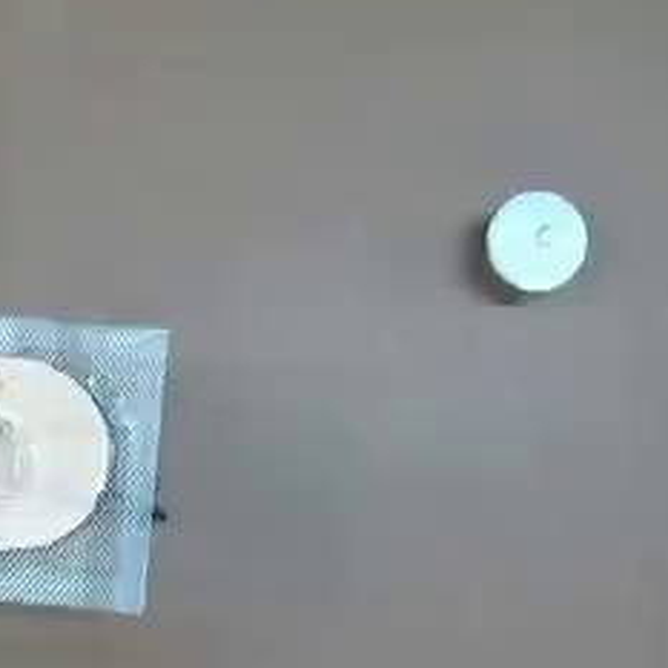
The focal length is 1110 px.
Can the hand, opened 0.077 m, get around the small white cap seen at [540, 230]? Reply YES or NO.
YES
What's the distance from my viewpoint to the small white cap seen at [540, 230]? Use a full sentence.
Relative to the camera, the small white cap seen at [540, 230] sits at a depth of 0.582 m.
